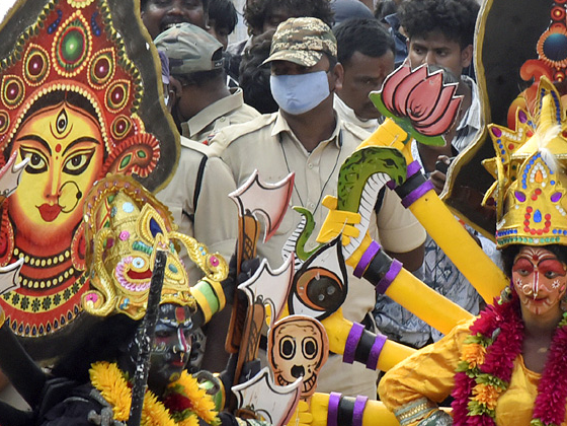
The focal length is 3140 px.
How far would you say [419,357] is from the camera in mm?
10235

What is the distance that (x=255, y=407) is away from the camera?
10192mm

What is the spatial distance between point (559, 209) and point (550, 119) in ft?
1.35

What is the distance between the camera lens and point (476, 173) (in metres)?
10.6

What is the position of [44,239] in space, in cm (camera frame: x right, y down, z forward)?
(-71, 8, 927)

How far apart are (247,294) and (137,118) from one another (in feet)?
2.22

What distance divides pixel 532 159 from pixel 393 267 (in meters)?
0.69

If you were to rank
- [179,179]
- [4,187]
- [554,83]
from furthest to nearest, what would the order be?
1. [179,179]
2. [554,83]
3. [4,187]

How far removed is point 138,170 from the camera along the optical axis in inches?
394

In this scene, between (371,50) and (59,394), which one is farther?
(371,50)

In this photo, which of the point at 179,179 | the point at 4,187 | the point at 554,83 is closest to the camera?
the point at 4,187

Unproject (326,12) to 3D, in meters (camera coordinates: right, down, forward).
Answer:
(0.20, -0.92, 14.45)

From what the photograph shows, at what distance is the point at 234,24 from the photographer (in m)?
15.5

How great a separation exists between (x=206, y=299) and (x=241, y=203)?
49cm

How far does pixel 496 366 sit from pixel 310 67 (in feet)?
9.53

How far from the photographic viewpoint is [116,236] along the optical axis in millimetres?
9498

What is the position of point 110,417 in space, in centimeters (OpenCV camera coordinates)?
(-50, 59, 909)

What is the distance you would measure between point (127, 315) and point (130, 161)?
79cm

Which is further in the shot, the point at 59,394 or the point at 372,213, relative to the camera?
the point at 372,213

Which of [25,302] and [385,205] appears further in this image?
[385,205]

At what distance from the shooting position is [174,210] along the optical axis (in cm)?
1236

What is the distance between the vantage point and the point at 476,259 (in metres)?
10.5

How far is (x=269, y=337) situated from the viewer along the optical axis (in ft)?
33.6
